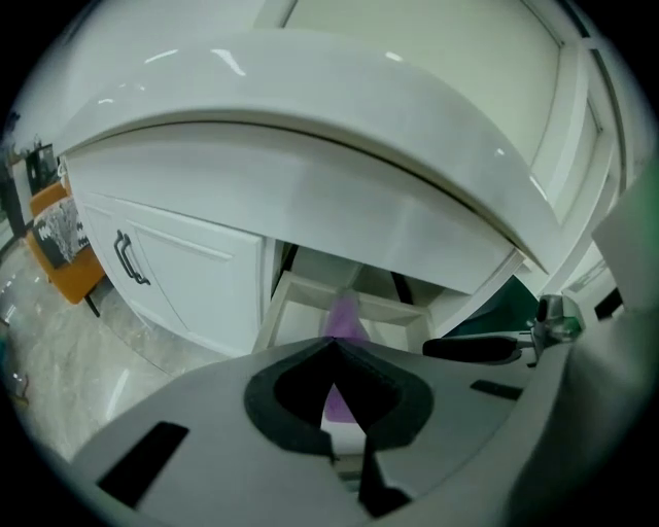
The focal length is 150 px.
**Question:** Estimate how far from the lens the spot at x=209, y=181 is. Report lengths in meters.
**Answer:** Looks like 0.105m.

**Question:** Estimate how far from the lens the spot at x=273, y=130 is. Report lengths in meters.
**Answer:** Looks like 0.083m.

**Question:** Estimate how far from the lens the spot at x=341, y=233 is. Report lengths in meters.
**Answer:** Looks like 0.134m.

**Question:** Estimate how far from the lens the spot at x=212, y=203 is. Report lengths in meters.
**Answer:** Looks like 0.117m.

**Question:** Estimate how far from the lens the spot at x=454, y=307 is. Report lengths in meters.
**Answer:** Looks like 0.208m.

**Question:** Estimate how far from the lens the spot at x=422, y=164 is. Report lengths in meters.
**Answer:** Looks like 0.066m.

